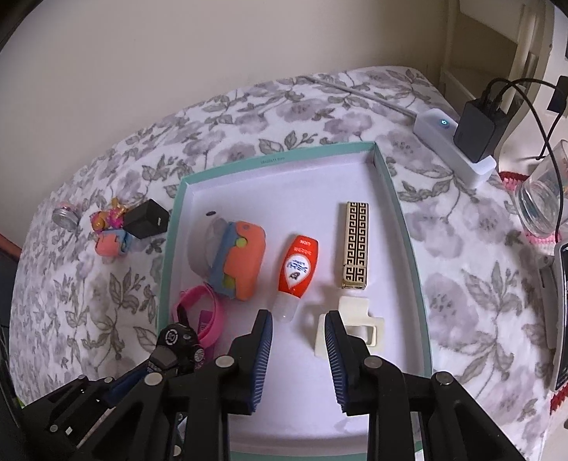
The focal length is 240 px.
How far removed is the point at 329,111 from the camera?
31.5 cm

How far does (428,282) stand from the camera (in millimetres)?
186

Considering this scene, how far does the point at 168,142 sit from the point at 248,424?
0.43 metres

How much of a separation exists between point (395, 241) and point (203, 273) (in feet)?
0.59

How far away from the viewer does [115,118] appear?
1.373 feet

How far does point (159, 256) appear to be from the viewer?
26.8 centimetres

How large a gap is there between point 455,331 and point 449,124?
244mm

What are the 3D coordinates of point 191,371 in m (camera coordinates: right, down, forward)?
(-0.065, 0.093, 0.133)

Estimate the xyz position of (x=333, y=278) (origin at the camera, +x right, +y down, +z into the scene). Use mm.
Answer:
(44, 42, 206)

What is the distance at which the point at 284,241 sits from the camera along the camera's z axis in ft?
0.77

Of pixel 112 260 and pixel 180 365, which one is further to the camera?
pixel 112 260

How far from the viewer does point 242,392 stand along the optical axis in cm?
6.3

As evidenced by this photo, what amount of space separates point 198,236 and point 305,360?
142 millimetres

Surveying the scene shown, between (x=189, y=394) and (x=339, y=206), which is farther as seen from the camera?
(x=339, y=206)

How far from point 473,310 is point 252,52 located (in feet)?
1.68

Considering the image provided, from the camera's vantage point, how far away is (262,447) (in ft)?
0.48

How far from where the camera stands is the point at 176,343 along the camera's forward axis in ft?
0.45

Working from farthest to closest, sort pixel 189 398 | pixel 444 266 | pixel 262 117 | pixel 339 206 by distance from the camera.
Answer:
1. pixel 262 117
2. pixel 339 206
3. pixel 444 266
4. pixel 189 398

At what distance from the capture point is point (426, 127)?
24.5 cm

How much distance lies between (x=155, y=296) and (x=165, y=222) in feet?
0.31

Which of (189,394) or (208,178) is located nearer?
(189,394)

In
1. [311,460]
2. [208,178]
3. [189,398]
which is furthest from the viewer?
[208,178]

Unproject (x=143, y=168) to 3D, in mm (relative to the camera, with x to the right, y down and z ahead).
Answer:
(-242, -112, 355)
